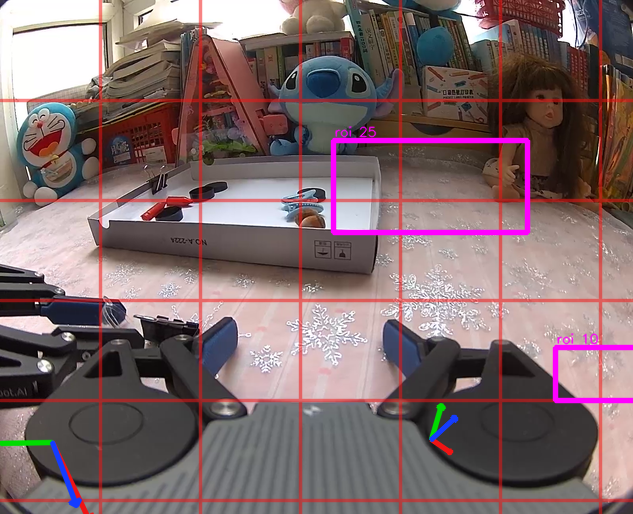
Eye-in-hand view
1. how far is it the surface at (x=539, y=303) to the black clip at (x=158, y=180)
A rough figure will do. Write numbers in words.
forty-six centimetres
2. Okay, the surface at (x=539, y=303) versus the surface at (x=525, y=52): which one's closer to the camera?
the surface at (x=539, y=303)
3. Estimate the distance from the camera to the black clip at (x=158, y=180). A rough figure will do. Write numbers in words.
thirty-seven centimetres
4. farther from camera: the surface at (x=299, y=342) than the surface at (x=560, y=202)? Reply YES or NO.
NO
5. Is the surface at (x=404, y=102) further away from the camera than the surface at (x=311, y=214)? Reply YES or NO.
YES
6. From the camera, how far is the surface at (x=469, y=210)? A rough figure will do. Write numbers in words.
thirty-one centimetres
